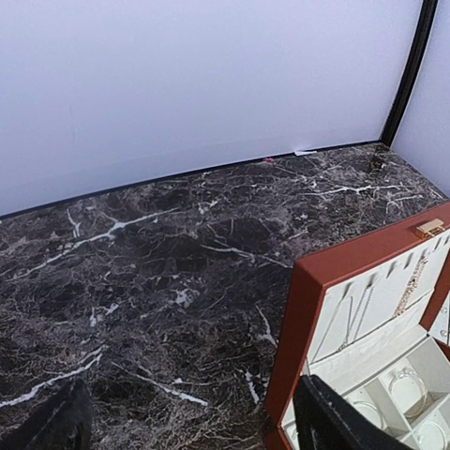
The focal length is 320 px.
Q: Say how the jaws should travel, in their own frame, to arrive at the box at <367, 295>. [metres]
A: 0.138 m right; 0.051 m down; 0.117 m forward
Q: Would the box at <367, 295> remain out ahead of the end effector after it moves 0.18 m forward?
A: no
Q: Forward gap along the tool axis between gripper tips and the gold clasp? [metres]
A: 0.107 m
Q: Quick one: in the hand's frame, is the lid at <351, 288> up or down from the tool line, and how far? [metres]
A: 0.034 m down
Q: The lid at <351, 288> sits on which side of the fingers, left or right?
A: right
